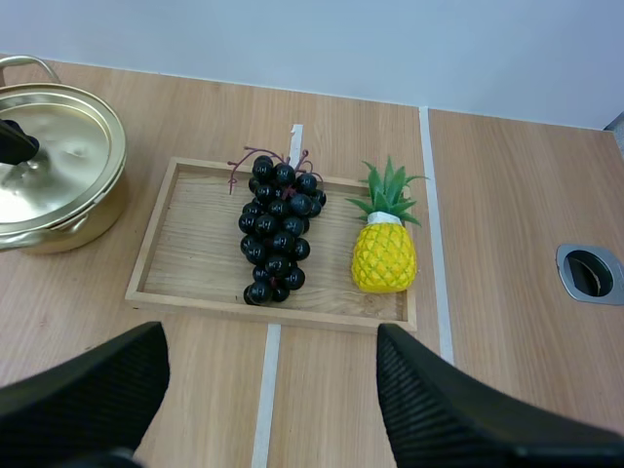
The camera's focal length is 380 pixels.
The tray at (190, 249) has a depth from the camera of 37.1 centimeters.
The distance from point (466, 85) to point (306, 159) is 22.5 centimeters.
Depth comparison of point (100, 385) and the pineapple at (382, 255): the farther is the pineapple at (382, 255).
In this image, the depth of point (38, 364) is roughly 31.9 centimeters.
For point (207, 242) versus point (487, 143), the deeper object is point (487, 143).
